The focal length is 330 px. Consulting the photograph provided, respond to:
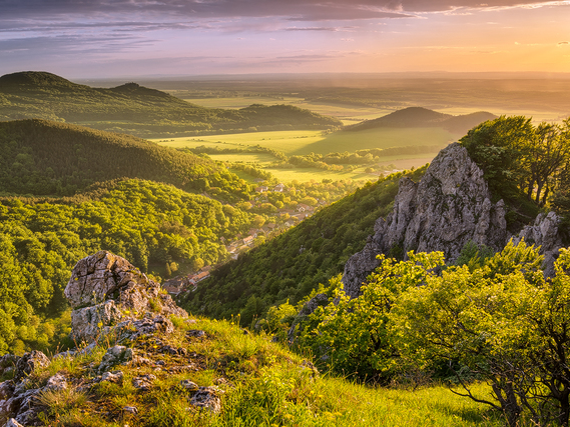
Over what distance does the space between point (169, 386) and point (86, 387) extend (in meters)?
1.81

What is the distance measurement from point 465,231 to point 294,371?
27.9m

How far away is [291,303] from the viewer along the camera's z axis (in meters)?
44.7

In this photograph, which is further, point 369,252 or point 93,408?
point 369,252

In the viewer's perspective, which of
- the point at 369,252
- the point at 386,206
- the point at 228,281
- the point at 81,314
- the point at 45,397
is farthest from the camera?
the point at 228,281

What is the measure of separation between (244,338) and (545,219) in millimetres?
25628

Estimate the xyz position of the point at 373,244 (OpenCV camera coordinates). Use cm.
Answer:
(1014, 359, 3709)

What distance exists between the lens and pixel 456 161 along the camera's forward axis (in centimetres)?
3324

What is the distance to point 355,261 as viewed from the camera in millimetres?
34962

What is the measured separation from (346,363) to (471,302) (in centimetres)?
579

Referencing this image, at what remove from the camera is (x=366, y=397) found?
347 inches

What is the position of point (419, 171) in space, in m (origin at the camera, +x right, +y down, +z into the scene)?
(22.87, -7.12, 54.85)

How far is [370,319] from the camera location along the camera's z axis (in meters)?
14.7

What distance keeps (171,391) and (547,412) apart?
973 centimetres

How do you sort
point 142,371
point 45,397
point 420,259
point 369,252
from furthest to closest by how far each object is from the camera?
1. point 369,252
2. point 420,259
3. point 142,371
4. point 45,397

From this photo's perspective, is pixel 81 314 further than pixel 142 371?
Yes

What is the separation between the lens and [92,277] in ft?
52.6

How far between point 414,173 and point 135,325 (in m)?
52.4

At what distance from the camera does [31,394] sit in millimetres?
7188

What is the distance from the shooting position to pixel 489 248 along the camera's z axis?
27.8m

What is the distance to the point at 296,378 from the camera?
813 cm

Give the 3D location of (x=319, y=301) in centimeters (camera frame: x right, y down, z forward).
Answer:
(310, 800, 2936)
